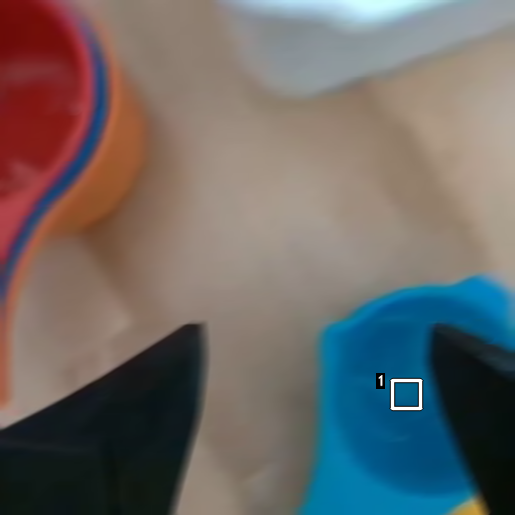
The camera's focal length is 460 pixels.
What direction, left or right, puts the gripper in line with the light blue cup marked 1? Right
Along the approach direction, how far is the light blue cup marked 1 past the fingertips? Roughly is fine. Approximately 6cm
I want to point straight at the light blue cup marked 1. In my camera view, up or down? Down
